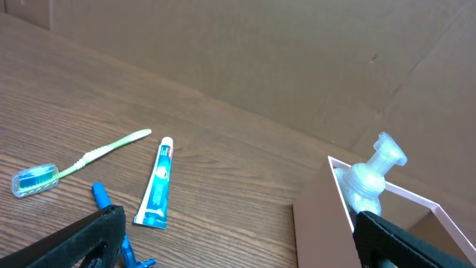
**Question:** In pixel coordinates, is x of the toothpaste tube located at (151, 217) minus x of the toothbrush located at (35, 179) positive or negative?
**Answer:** positive

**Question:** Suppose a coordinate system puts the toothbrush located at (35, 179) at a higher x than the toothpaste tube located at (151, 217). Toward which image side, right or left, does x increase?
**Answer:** left

